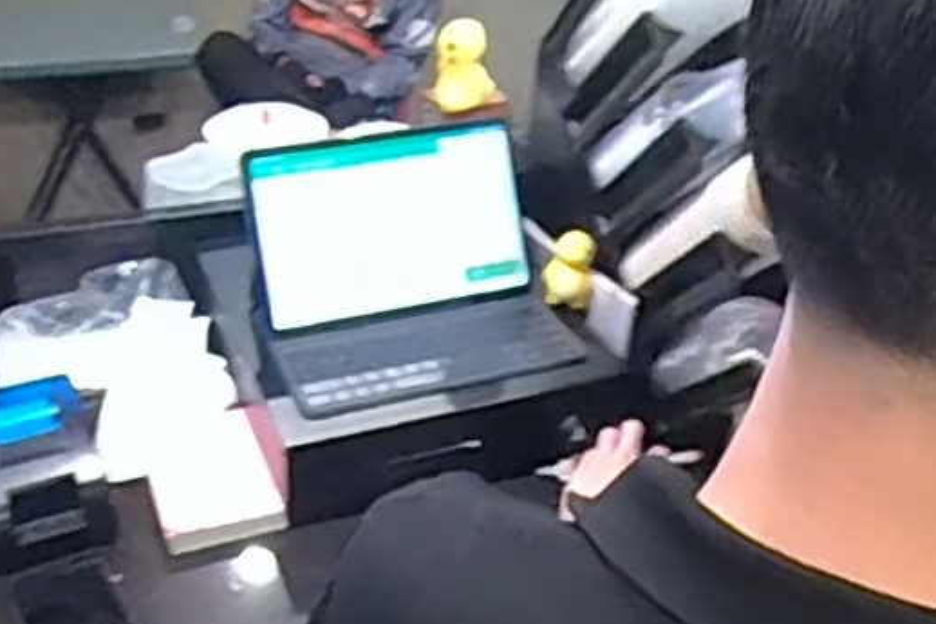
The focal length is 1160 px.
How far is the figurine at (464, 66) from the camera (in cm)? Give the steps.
Opposite edges: (463, 17), (463, 113)
Physical size ≈ 9.5 cm
Size in the image = 113 − 17 = 96 px
Distance from the camera = focal length × physical size ÷ size in the image = 1160 × 9.5 ÷ 96 = 114.8 cm
